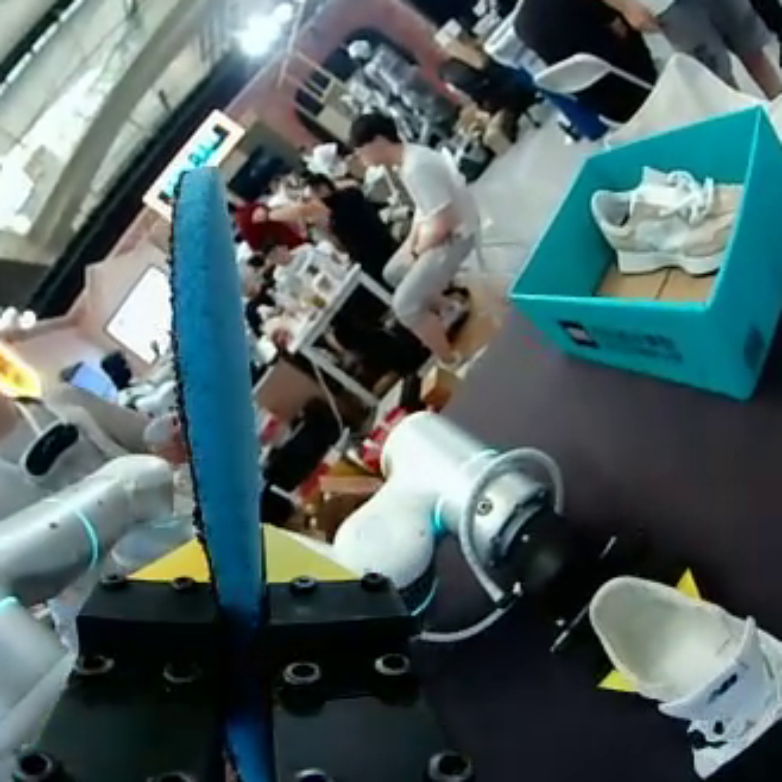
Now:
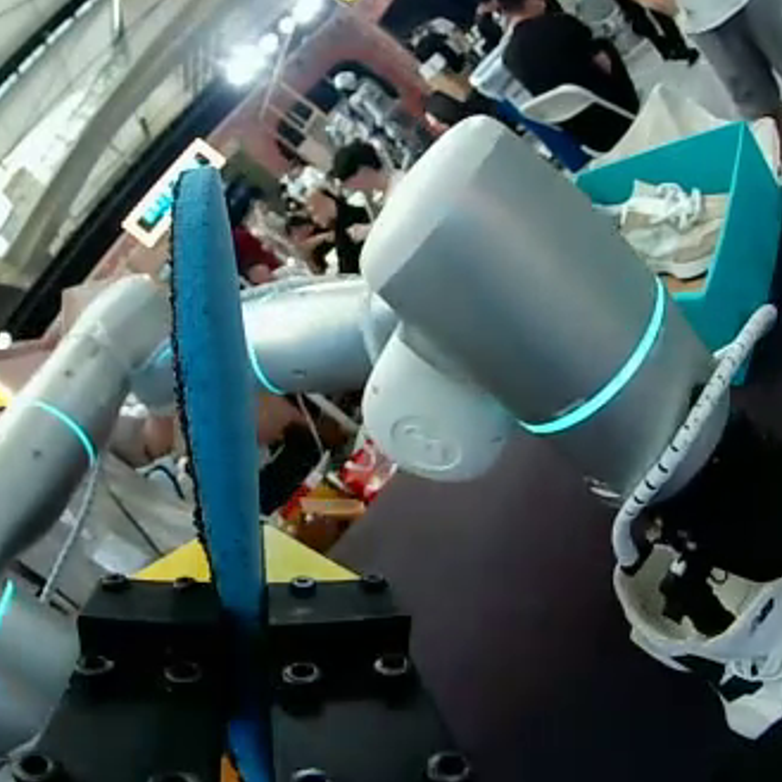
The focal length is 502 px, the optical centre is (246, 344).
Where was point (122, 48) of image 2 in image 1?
[136, 23]
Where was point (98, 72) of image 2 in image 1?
[113, 47]
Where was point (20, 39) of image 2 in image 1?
[32, 18]
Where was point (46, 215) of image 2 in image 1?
[67, 191]
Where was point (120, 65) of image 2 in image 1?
[135, 39]
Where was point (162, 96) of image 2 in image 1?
[180, 68]
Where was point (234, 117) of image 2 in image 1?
[251, 88]
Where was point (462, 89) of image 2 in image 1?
[478, 55]
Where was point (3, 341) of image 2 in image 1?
[27, 320]
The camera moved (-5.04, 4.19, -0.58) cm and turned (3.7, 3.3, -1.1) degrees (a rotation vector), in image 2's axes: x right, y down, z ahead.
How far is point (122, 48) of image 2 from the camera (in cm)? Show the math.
Same point in image 1: (136, 23)
Lens distortion: too large to triangulate
Depth by eye ≈ 587.5 cm
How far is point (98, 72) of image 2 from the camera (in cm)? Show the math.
Same point in image 1: (113, 47)
Lens distortion: too large to triangulate
Depth by eye ≈ 608.9 cm
